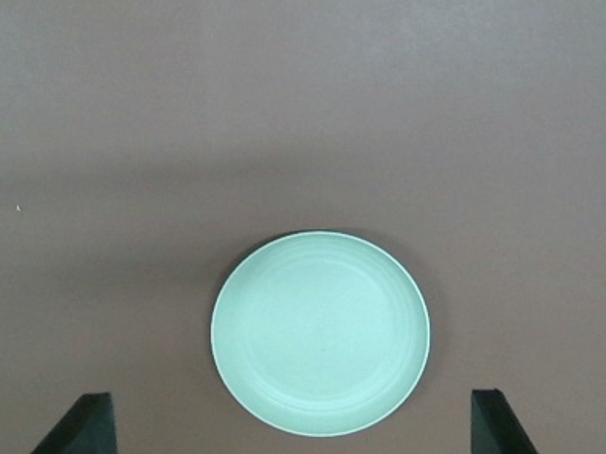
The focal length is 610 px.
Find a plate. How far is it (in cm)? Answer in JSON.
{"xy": [320, 323], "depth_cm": 63.3}
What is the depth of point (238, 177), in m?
0.612
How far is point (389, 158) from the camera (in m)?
0.607
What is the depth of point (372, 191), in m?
0.613
